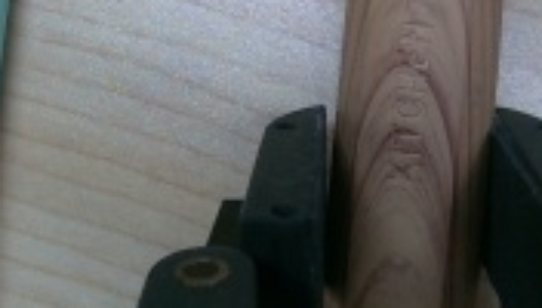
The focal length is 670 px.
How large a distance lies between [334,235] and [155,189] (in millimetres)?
41

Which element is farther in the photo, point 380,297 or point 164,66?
point 164,66

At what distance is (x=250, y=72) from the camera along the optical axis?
114 mm

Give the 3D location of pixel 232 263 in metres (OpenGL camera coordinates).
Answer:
(-0.004, -0.011, -0.071)

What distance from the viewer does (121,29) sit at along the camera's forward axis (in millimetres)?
118

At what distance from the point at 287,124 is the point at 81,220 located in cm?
4.4

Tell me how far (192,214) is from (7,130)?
3.5 centimetres

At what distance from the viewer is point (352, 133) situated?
8.6 cm

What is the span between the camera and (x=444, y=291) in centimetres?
8.3

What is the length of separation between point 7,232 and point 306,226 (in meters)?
0.07

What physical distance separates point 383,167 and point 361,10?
0.067ft

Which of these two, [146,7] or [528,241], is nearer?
[528,241]

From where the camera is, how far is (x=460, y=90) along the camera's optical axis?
0.08 meters

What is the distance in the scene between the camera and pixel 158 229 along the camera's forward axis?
0.384 feet

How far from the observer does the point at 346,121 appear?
0.09 meters

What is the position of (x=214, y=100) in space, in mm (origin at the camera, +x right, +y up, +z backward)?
(-9, 9, -115)

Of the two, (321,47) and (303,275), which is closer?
(303,275)

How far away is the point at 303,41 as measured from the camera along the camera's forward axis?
4.45 inches

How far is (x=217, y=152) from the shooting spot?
0.12 meters

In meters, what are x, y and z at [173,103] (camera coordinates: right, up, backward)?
(-0.016, 0.009, -0.116)

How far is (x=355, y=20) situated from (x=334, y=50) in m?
0.03
